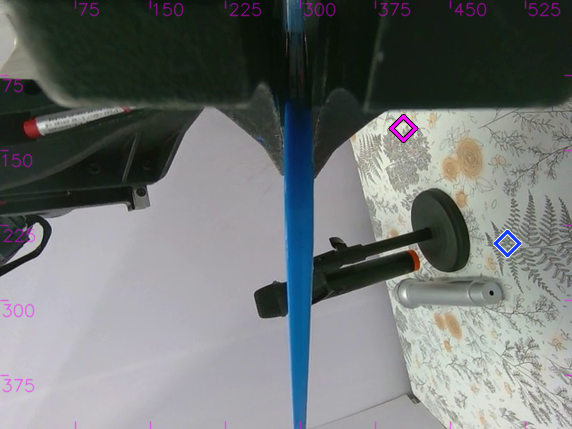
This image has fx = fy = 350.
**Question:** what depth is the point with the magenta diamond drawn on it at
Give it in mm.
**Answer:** 513mm

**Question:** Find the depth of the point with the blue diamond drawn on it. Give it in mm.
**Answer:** 359mm

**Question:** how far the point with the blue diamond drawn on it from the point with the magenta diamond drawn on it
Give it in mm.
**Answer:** 226mm

